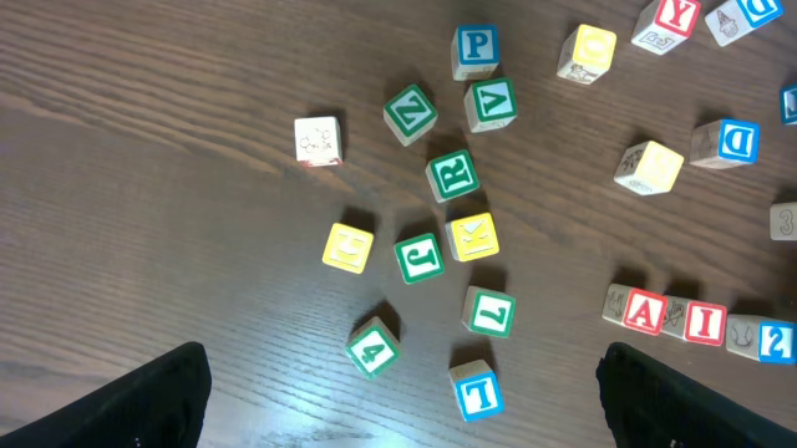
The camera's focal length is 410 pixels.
The TCP must translate sideways to align with the wooden block at x=488, y=311, by 2.5 inches right.
The gap between the jaw tips and the cube at x=475, y=381 is about 8.5 inches.
The approach-axis offset between the TCP and the wooden block at x=488, y=311 is 6.4 inches.
